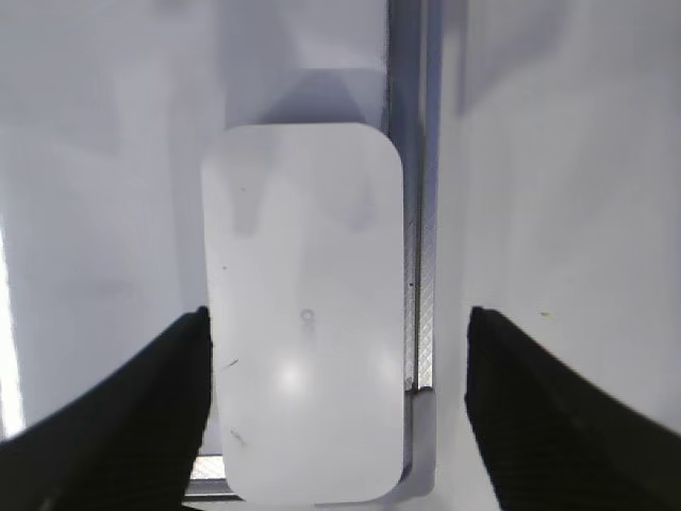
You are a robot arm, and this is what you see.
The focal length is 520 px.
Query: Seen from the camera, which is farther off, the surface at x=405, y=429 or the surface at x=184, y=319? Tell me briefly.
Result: The surface at x=405, y=429, I'd say.
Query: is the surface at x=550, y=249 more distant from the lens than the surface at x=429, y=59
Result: Yes.
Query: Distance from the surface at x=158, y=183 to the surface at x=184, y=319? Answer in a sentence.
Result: That's roughly 8.9 centimetres.
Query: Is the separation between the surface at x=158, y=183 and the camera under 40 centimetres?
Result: Yes.
